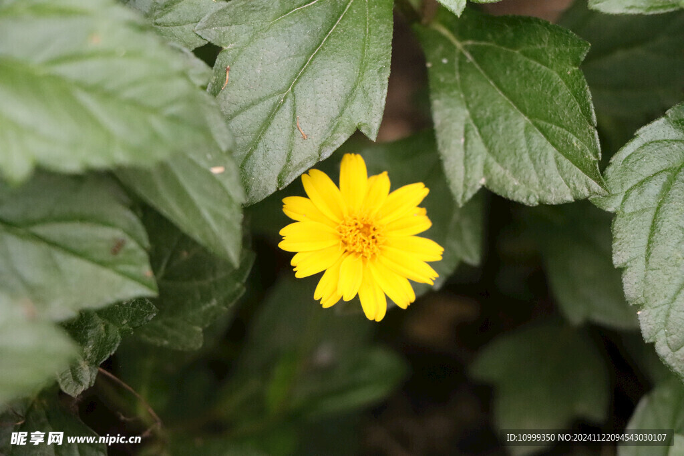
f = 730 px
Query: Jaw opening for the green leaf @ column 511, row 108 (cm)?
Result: approx. 3.2 centimeters
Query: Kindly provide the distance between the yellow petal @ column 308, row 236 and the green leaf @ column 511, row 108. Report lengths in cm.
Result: approx. 4.2 centimeters
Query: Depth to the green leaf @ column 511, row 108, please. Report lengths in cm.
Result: approx. 12.8 centimeters
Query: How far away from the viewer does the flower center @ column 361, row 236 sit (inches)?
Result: approx. 4.9 inches
